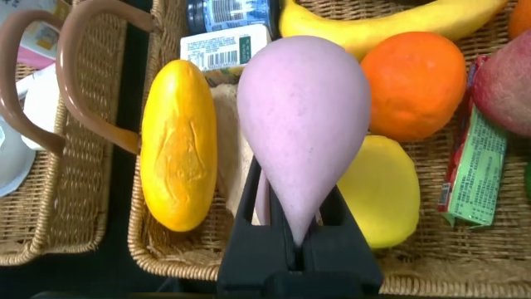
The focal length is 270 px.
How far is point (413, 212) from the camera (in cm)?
16.7
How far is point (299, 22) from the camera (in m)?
0.228
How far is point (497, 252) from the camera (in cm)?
19.4
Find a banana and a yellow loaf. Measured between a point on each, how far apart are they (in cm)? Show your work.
Banana: pixel (390, 24), depth ≈ 20.6 cm
Yellow loaf: pixel (177, 154), depth ≈ 17.3 cm
Offset in the image plane ≈ 18.2 cm
Depth offset = 20.6 - 17.3 = 3.3 cm
Distance = √(offset in the image plane² + depth offset²) = √(18.2² + 3.3²) = 18.5 cm
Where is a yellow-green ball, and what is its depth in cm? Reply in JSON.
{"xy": [383, 193], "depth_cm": 17.0}
